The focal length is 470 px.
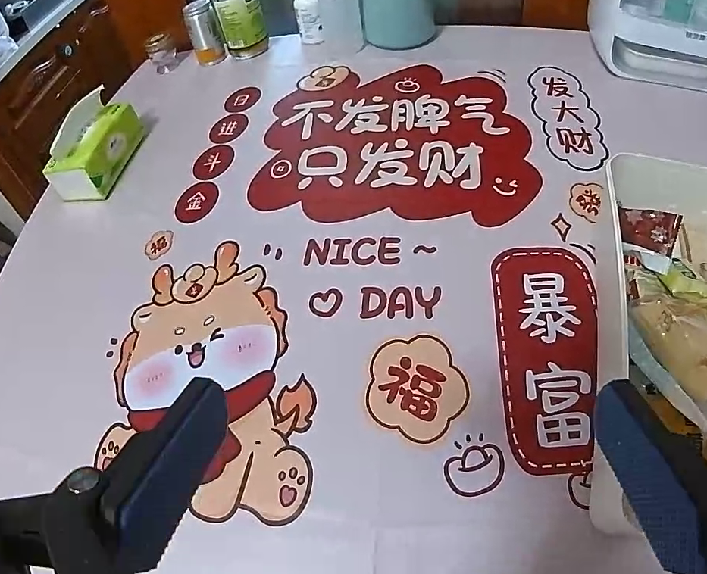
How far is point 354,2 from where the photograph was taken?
0.598 meters

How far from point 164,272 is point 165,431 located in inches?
16.21

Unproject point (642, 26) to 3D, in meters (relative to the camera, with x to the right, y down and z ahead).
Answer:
(0.372, -0.341, 0.453)

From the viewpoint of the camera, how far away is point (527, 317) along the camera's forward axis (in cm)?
37.8

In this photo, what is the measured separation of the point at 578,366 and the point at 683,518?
12.37 inches

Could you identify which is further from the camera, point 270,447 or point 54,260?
point 54,260

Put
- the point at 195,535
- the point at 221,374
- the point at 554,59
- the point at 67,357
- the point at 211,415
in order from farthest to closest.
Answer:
the point at 554,59
the point at 67,357
the point at 221,374
the point at 195,535
the point at 211,415

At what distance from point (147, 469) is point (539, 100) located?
60.1 cm

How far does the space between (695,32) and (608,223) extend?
1.262 feet

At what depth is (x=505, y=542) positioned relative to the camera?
11.20 inches

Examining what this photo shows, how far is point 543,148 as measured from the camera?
48.5cm

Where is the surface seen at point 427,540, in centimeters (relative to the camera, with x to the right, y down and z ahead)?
(4.8, 18.3, 29.6)

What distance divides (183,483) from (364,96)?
57.7cm

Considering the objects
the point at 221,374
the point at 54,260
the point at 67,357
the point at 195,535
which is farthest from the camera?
the point at 54,260

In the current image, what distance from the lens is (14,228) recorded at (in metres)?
1.282

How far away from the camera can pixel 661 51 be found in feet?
1.576

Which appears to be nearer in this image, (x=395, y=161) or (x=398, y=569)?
(x=398, y=569)

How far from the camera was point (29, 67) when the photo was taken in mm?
1151

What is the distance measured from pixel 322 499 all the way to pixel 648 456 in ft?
0.954

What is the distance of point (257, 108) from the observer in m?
0.607

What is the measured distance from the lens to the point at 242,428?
0.365 m

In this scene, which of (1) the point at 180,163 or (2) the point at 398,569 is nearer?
(2) the point at 398,569

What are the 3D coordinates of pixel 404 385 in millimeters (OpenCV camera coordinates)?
(39, 78, 365)
